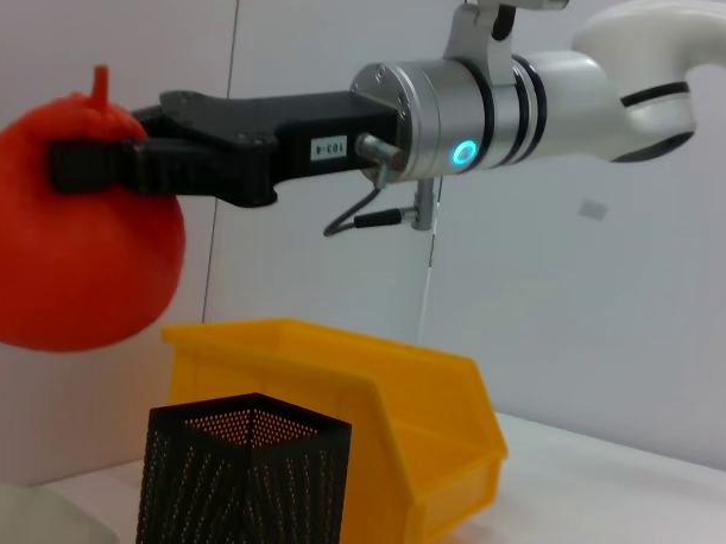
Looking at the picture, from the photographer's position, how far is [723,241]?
0.794 meters

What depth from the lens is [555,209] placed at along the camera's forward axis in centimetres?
88.2

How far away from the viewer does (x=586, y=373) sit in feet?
2.831

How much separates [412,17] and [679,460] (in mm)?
581

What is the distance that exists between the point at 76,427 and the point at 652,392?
0.611m

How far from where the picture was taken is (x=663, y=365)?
82.1 cm

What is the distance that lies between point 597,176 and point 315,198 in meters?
0.347

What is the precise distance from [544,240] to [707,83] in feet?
0.800

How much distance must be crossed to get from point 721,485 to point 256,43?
61.6 cm

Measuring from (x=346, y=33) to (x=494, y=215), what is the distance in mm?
307

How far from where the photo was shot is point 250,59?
2.074 ft

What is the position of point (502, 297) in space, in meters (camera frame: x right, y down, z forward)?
(0.175, 0.032, 0.914)

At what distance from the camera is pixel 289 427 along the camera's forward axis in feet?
1.289

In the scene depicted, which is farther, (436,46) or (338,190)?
(436,46)

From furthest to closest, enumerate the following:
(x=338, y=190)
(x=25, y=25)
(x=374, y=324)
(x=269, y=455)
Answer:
(x=374, y=324)
(x=338, y=190)
(x=25, y=25)
(x=269, y=455)

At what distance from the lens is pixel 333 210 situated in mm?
767

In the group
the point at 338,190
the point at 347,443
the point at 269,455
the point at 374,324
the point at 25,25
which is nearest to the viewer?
the point at 269,455

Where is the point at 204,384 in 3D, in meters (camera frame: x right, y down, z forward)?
(-0.109, 0.078, 0.502)

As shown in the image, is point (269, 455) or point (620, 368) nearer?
point (269, 455)

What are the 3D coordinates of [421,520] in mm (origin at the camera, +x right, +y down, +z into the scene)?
(33, 143, 417)

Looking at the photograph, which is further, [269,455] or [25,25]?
[25,25]

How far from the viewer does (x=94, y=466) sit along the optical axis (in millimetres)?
557

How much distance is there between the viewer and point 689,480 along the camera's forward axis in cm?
72.5
